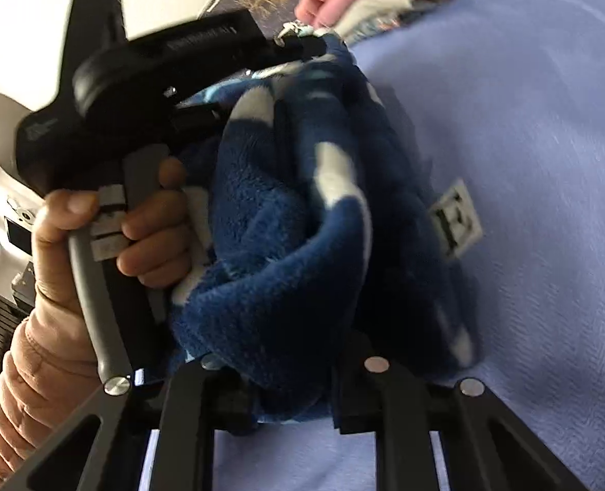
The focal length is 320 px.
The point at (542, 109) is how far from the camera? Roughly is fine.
11 centimeters
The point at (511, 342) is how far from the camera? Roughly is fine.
9 centimeters
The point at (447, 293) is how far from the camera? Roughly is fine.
11 centimeters
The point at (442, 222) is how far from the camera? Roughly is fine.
14 centimeters
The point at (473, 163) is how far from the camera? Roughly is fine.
14 centimeters
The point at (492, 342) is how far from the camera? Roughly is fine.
9 centimeters
